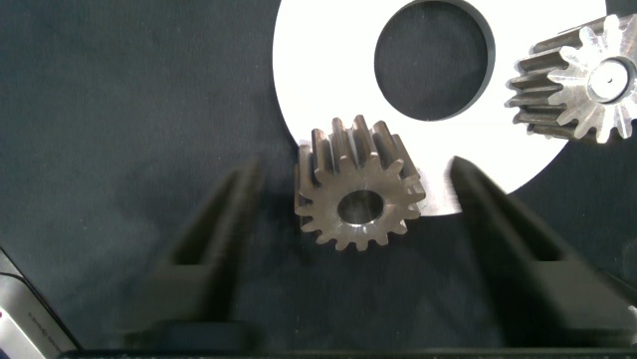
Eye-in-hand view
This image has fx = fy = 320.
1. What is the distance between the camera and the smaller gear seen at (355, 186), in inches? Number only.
4.1
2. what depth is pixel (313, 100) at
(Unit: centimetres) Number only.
14.2
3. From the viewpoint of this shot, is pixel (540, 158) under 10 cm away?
no
